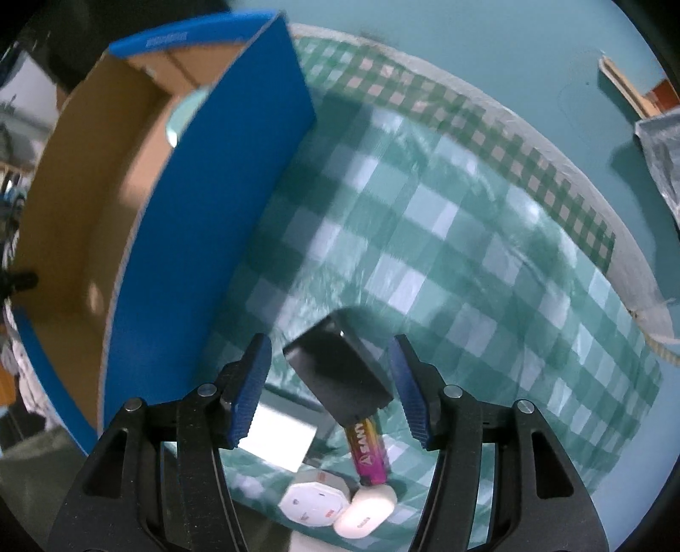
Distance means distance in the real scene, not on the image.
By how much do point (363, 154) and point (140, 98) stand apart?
273 millimetres

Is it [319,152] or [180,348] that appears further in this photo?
[319,152]

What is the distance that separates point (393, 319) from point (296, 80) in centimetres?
17.6

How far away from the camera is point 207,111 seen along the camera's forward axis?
3.48 inches

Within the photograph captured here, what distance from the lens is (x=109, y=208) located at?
0.720 feet

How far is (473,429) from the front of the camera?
55 mm

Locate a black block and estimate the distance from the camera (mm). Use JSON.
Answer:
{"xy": [335, 378], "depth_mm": 142}

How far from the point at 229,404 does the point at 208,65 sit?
0.758ft

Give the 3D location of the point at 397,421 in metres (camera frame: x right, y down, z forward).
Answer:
(0.052, 0.113, 0.176)

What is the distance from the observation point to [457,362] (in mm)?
172

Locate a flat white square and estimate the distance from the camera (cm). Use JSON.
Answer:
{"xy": [279, 437], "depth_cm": 15.7}

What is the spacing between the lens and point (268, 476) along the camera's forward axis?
0.184 meters

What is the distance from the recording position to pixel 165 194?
0.301 feet

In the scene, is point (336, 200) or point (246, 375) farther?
point (336, 200)

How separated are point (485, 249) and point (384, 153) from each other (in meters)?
0.107

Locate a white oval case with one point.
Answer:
[365,509]

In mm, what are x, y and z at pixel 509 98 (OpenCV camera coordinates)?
(420, -414, 398)

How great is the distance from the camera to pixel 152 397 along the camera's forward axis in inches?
5.41

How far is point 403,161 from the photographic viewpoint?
18.2 cm

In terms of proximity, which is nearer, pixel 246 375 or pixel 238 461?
pixel 246 375

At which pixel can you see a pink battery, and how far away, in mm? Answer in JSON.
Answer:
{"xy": [369, 450], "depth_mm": 167}
